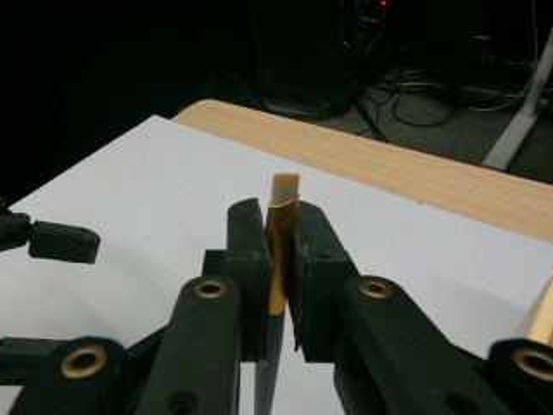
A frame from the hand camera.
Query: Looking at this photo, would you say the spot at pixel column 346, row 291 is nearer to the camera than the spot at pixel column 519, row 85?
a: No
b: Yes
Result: b
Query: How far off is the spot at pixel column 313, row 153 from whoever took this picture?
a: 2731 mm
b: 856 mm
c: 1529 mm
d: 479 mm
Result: d
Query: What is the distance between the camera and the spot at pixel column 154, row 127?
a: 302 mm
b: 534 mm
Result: b
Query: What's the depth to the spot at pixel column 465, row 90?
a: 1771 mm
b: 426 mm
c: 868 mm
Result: a
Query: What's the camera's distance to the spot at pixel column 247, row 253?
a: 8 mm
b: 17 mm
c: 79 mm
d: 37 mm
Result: c
